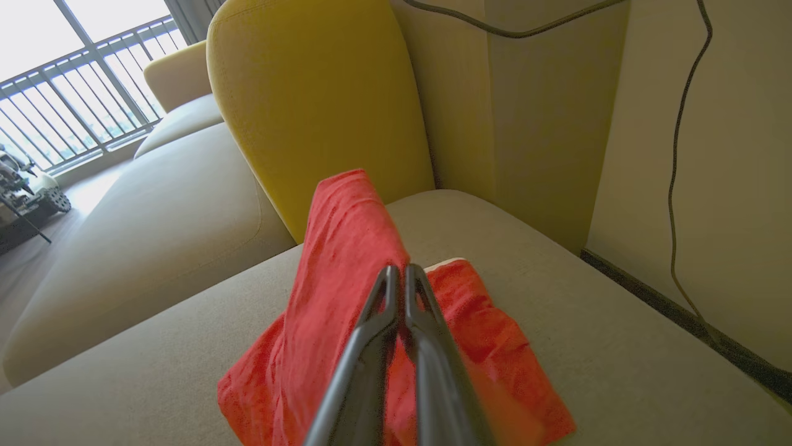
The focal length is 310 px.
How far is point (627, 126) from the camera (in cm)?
46.1
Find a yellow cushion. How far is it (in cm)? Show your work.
Location: (312, 78)
Opposite edges: (232, 133), (409, 62)
Apparent span = √((409 - 232)² + (133 - 62)²) = 191 px
Physical span ≈ 29.0 cm
Depth = focal length · physical span / apparent span = 310 · 29.0 / 191 = 47.1 cm
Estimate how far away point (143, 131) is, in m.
3.034
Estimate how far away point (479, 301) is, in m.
0.254
